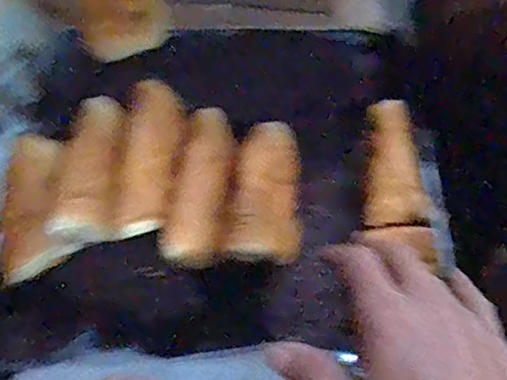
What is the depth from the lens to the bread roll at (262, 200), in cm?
52.9
